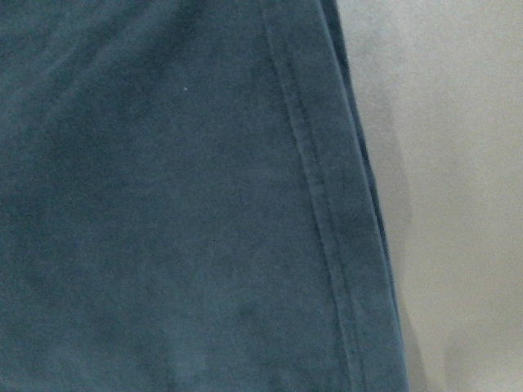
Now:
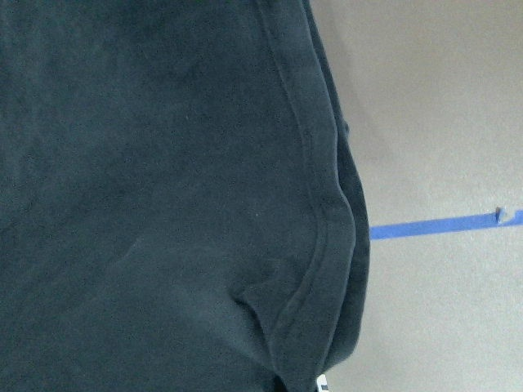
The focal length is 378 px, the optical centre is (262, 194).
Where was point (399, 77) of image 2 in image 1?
[497, 267]
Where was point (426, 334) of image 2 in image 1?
out of view
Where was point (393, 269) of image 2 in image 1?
out of view
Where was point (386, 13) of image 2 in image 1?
[473, 182]
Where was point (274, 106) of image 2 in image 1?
[313, 305]
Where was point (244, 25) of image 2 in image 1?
[271, 188]
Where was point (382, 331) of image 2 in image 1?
out of view
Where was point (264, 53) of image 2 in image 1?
[298, 226]
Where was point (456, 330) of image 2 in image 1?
out of view
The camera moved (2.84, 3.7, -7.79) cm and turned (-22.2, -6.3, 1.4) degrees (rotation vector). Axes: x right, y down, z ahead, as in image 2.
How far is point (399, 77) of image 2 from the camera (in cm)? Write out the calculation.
Match in image 1: (497, 267)
Lens distortion: small
Corrected for the turn = (497, 267) rotated by (22.2, 6.3, -1.4) degrees = (560, 112)
Disparity in x = 560 − 399 = 161 px
Pixels from centre = 560 − 262 = 298 px
Depth = (focal length × move right − pixels from centre × move ahead) / disparity = (378 × 2.84 − 298 × (-7.79)) / 161 = (1073.52 − (-2321.42)) / 161 = 3394.94 / 161 = 21.1 cm
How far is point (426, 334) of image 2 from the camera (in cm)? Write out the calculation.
Match in image 1: out of view, so can't triangulate
Depth by eye ≈ 28.0 cm
